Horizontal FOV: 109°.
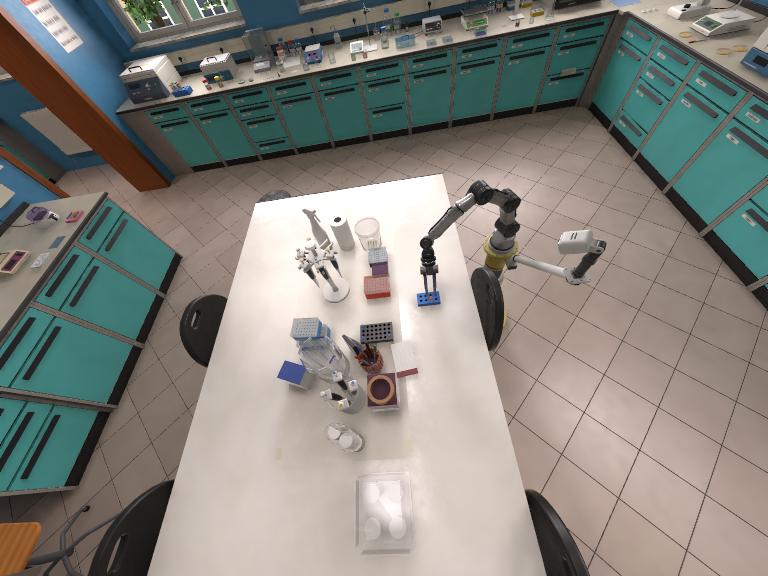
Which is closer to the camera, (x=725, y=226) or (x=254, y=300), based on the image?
(x=254, y=300)

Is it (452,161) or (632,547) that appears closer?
(632,547)

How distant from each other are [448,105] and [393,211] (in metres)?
2.58

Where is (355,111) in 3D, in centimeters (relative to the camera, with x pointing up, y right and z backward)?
(219.6, -35.5, -339.7)

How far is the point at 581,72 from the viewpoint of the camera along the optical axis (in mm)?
3163

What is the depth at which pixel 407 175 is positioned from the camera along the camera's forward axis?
3.26 m

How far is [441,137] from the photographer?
3.56 metres

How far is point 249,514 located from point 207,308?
3.066 ft

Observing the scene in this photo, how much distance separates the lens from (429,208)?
1.66 m

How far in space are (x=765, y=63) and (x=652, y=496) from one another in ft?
9.40

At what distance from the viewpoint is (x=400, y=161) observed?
134.58 inches

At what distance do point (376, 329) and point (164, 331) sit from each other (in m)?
2.44

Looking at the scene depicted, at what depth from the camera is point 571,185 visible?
2.79 meters

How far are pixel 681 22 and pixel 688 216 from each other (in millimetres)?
1705

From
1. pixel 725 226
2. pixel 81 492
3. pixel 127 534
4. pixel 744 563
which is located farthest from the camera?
pixel 725 226

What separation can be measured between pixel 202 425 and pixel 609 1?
16.476 ft

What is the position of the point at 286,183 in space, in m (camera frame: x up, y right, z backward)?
(1.352, -1.261, -3.530)

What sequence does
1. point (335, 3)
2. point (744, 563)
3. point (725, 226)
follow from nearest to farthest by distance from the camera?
point (744, 563), point (725, 226), point (335, 3)

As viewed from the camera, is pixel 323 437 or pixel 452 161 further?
pixel 452 161

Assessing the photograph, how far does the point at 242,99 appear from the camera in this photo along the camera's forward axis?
3224 millimetres

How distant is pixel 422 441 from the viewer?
103.1cm

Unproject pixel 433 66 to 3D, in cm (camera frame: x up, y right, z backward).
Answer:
(247.0, 55.2, -304.4)

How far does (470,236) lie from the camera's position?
264.1 cm
